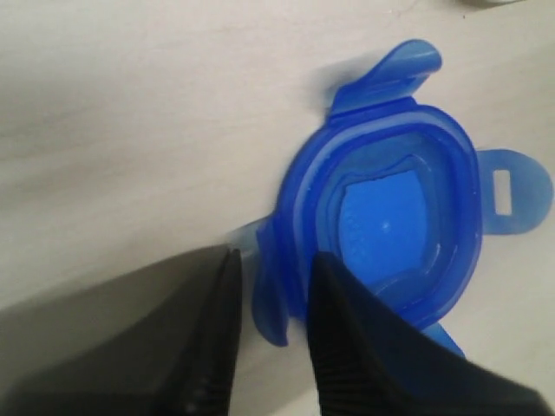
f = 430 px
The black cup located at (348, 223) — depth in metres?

No black cup in view, so I can't say.

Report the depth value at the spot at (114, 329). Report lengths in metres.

About 0.109m

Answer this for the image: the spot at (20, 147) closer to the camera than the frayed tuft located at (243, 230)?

I don't see any frayed tuft in this image.

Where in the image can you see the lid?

(390, 225)

